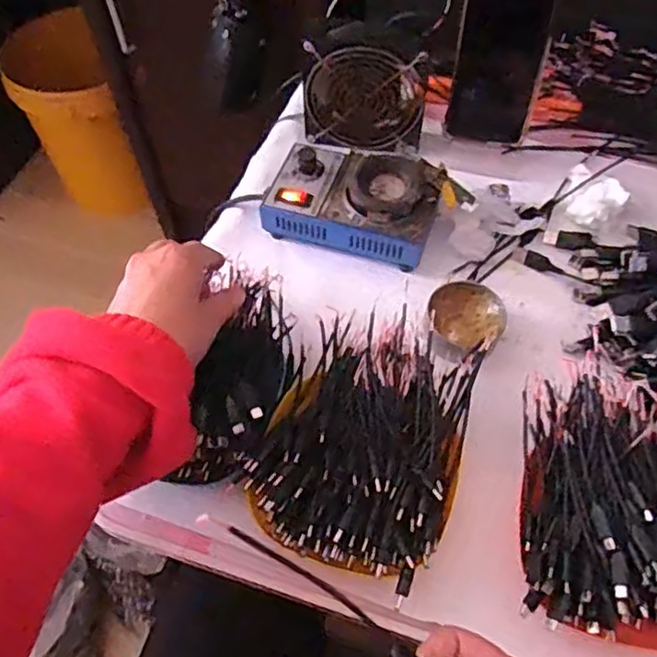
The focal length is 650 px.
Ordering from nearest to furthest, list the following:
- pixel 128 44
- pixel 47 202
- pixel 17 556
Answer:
pixel 17 556 → pixel 128 44 → pixel 47 202

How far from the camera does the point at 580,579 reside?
393 mm

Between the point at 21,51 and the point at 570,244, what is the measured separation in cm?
105.5

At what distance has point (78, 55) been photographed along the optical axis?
1.212 m

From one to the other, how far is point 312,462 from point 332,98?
372 millimetres

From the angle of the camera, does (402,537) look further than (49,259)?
No

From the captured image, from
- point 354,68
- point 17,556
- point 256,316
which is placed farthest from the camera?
point 354,68

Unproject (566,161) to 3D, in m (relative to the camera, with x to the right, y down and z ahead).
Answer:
(0.232, -0.163, 0.636)

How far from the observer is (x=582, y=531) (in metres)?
0.404

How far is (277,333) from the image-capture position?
51.0 centimetres

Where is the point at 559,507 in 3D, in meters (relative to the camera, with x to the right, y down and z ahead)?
(0.149, 0.115, 0.420)

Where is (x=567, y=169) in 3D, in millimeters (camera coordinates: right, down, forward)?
(232, -154, 633)

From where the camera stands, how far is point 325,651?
0.518 metres

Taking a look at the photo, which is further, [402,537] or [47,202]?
[47,202]

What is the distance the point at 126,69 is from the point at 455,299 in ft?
2.081

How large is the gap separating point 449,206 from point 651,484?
275mm

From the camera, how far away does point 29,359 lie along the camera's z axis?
1.126 ft

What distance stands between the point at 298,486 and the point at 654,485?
0.231m

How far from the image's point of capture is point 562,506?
1.366ft

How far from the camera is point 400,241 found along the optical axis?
1.868ft

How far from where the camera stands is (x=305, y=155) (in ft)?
1.928

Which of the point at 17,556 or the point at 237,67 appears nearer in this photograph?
the point at 17,556

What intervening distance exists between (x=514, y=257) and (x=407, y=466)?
251 millimetres
